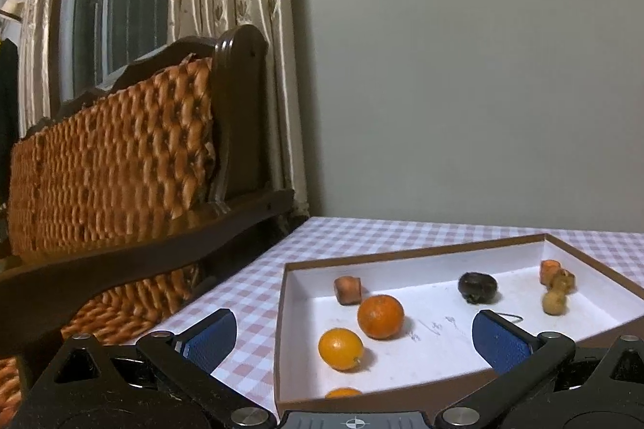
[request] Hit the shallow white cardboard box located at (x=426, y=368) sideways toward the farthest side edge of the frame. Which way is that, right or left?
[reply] left
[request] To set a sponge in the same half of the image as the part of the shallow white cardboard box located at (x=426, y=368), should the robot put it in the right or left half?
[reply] right
